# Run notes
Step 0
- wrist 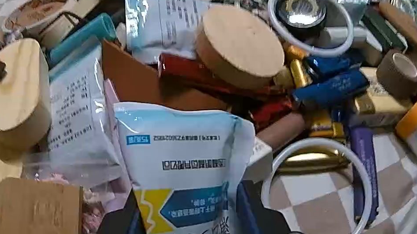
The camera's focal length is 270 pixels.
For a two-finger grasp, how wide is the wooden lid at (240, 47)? 6.4 centimetres.
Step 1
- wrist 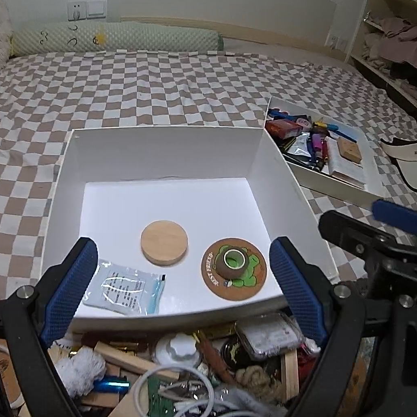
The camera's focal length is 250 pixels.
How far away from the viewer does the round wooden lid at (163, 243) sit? 33.9 centimetres.
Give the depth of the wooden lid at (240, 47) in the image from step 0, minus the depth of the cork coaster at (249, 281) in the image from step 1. -14.5 centimetres.
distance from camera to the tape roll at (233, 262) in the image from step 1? 32.5 centimetres.
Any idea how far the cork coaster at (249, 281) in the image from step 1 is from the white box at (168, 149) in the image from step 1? 23.3 centimetres.
